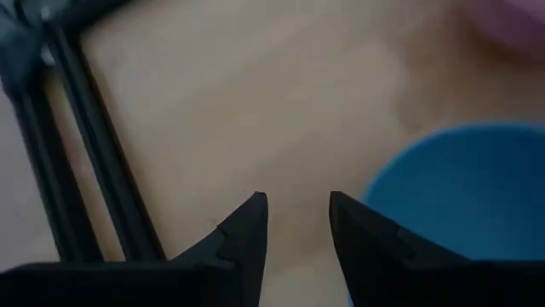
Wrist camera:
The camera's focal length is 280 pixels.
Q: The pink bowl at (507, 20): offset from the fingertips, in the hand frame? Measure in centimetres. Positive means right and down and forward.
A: (16.7, -8.2, 13.4)
